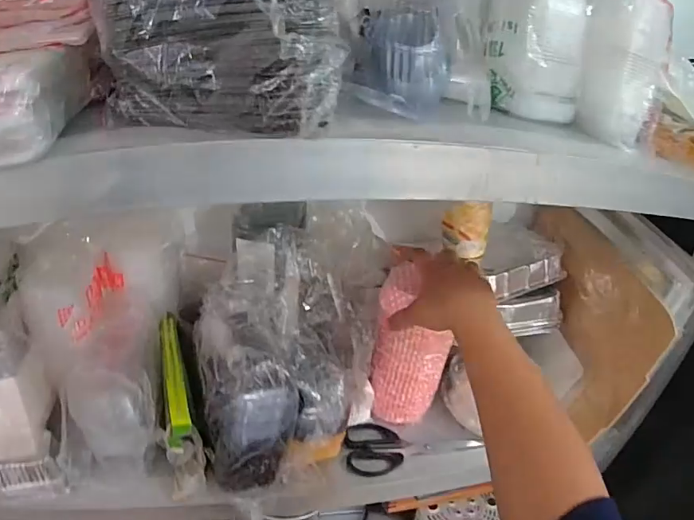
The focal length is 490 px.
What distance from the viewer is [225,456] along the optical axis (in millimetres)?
467

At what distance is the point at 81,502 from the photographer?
0.47 meters

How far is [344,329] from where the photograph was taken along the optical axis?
571mm

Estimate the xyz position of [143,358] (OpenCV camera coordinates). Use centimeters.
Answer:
(-22.7, 10.7, 50.8)

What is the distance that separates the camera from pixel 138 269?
55.7 centimetres

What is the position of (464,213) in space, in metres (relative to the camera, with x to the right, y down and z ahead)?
(0.149, -0.061, 0.607)

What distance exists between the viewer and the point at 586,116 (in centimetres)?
42.1

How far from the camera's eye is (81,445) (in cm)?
47.2

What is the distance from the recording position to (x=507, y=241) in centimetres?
64.6

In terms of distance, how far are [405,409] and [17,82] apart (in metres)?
0.56

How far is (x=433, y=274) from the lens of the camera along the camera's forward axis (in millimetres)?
517

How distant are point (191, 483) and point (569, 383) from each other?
0.51 metres

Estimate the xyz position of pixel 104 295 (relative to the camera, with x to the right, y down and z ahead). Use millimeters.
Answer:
(-298, 38, 555)

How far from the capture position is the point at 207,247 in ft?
2.19
